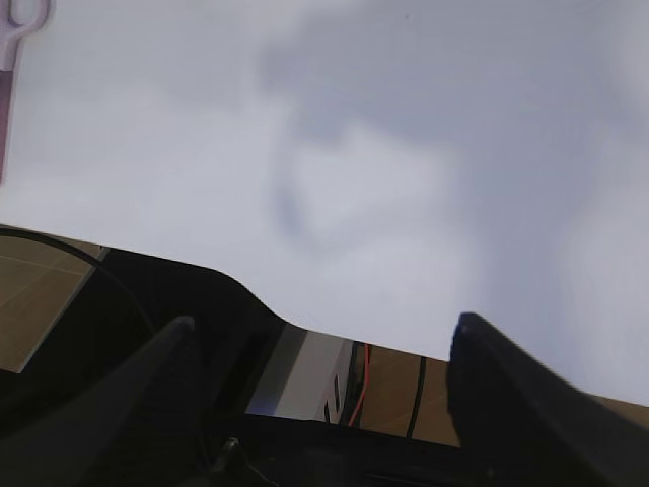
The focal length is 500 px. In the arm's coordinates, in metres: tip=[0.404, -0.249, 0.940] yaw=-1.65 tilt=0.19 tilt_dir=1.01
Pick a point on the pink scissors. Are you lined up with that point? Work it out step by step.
Pink scissors: pixel (15, 42)
Spot straight below the gripper: (364, 181)
Error right in the picture ≈ -0.185 m
Error up in the picture ≈ 0.067 m
Picture right, in the arm's axes = (cos(yaw), sin(yaw)) = (cos(-1.65), sin(-1.65)) = (-0.079, -0.997)
Picture up, in the arm's axes = (-sin(yaw), cos(yaw)) = (0.997, -0.079)
Move = error right × picture right + error up × picture up = -0.185 × (-0.079, -0.997) + 0.067 × (0.997, -0.079) = (0.081, 0.179) m
New position = tip + move = (0.404, -0.249) + (0.081, 0.179) = (0.485, -0.070) m
Distance to move = √(0.081² + 0.179²) = 0.196 m
Lined up (within 0.02 m)? 0.196 ≥ 0.02, so no
